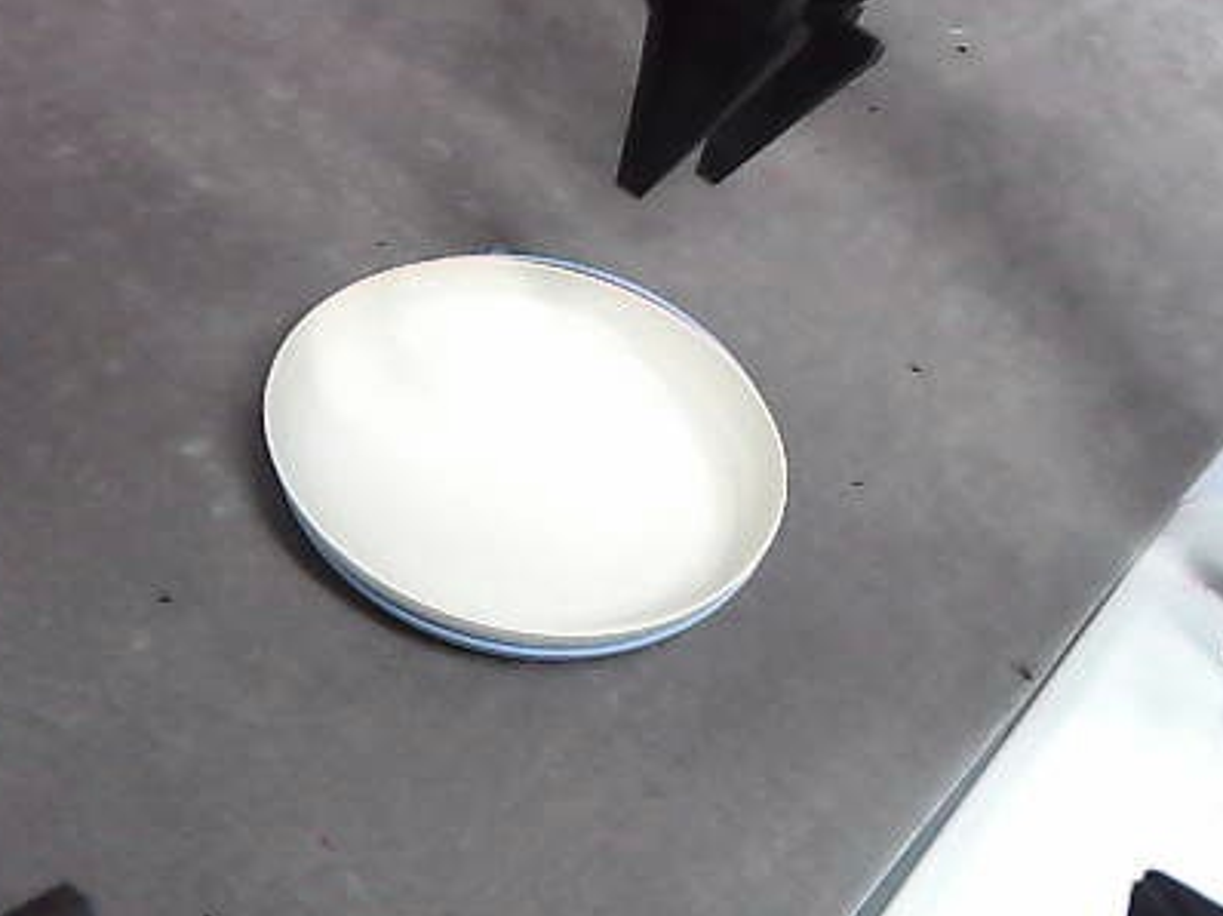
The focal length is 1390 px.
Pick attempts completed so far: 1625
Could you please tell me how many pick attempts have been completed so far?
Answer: 1625 pick attempts
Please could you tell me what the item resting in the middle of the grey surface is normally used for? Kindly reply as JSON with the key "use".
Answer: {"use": "holding or serving food"}
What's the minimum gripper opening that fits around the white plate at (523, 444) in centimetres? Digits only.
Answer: 20.2
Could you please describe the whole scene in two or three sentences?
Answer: A shallow, round dish with a pale interior and a blue outer side sits on a mottled grey surface scattered with a few dark specks. Black gripper-like fingers reach in from the top, and other dark parts show at the bottom corners. A bright white area lies beyond the edge of the grey surface at the lower right.
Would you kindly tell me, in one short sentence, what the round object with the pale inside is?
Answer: It is a shallow plate or dish.
